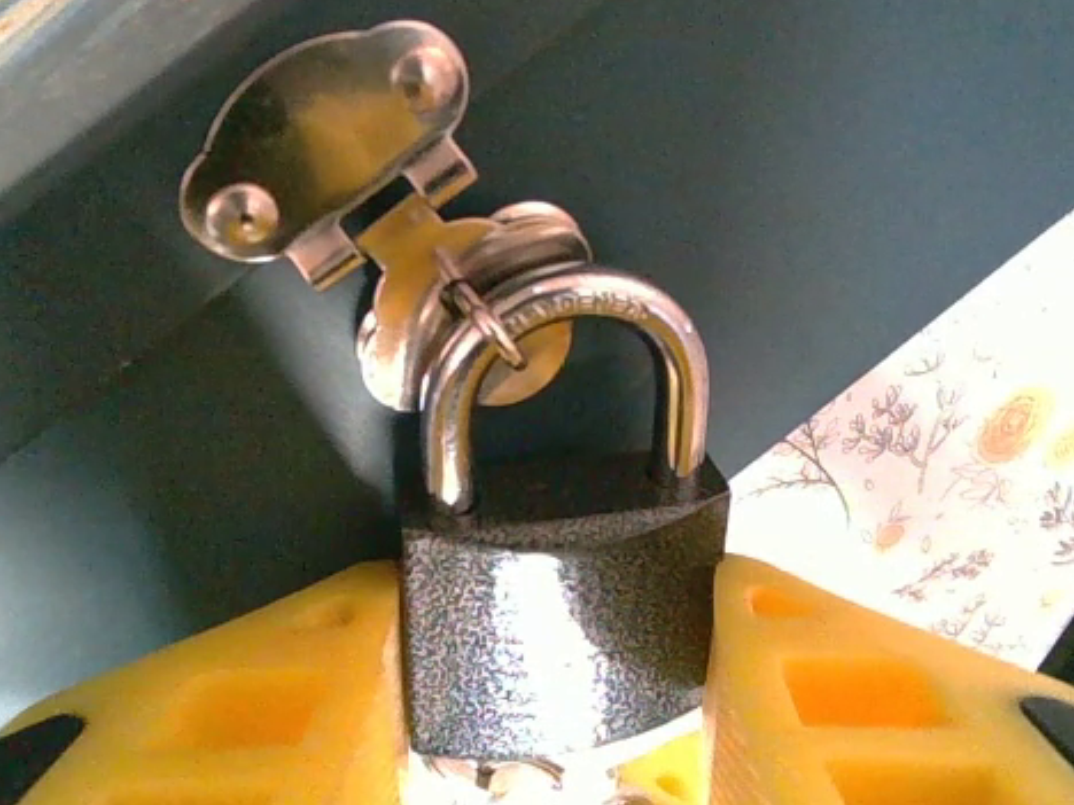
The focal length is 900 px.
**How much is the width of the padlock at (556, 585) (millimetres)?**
around 32 mm

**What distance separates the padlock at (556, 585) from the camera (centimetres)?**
around 8.1 cm

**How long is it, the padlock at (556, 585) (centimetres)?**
around 4.7 cm

